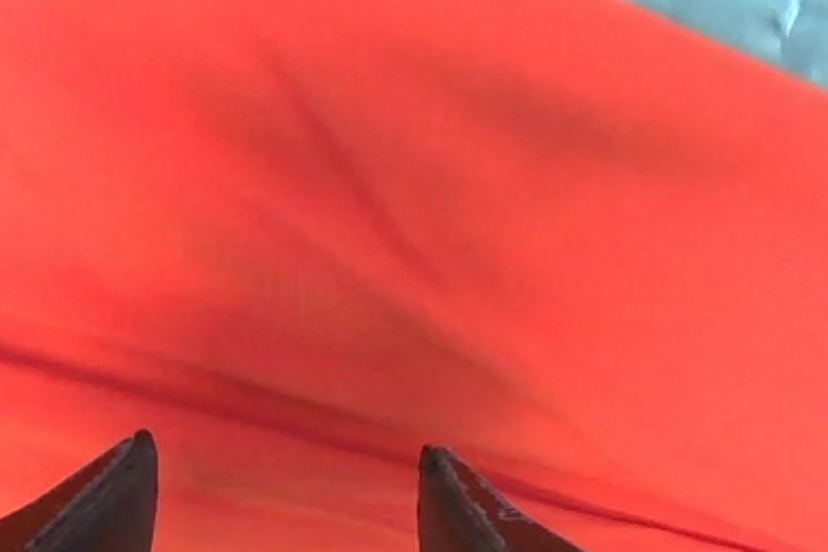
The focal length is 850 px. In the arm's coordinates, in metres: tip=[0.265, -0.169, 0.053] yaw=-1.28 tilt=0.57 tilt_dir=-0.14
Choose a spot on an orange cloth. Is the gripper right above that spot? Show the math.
Orange cloth: at (46, 148)
Spot straight below the gripper: (243, 371)
Offset right in the image: about -0.037 m
Offset up in the image: about 0.050 m
Image right, in the arm's axes = (cos(yaw), sin(yaw)) = (cos(-1.28), sin(-1.28)) = (0.287, -0.958)
Image up, in the arm's axes = (-sin(yaw), cos(yaw)) = (0.958, 0.287)
Move = offset right * image right + offset up * image up = -0.037 * (0.287, -0.958) + 0.050 * (0.958, 0.287) = (0.037, 0.050) m
New position = tip + move = (0.265, -0.169) + (0.037, 0.050) = (0.302, -0.119) m
Distance to move = sqrt(0.037^2 + 0.050^2) = 0.062 m
Lined up (within 0.02 m)? 0.062 >= 0.02, so no
